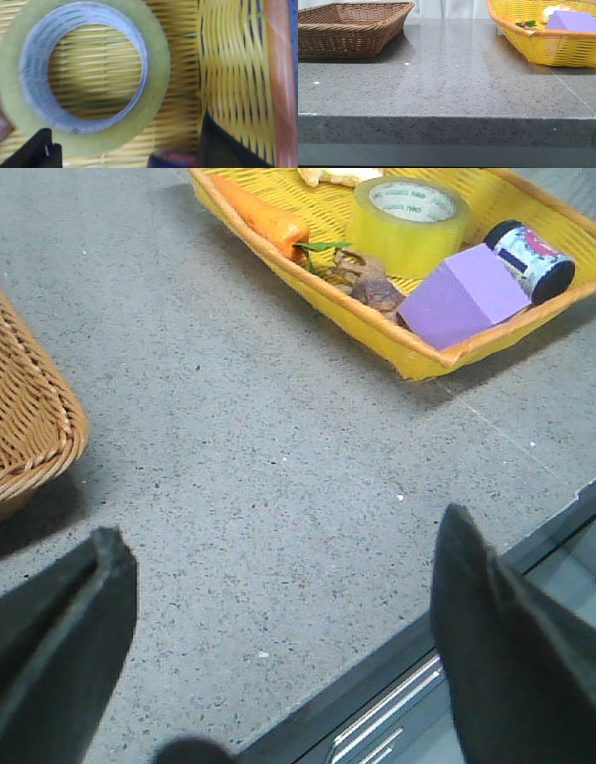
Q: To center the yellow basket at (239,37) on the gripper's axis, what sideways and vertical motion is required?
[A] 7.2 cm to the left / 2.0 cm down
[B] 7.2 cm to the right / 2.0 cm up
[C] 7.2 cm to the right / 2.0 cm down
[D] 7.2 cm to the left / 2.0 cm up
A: B
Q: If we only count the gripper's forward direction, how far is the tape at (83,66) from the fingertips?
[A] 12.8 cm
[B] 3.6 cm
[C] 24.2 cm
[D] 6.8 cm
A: A
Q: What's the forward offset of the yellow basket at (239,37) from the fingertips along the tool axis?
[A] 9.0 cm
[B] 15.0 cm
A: A
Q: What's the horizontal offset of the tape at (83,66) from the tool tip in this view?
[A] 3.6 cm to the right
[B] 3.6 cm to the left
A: B
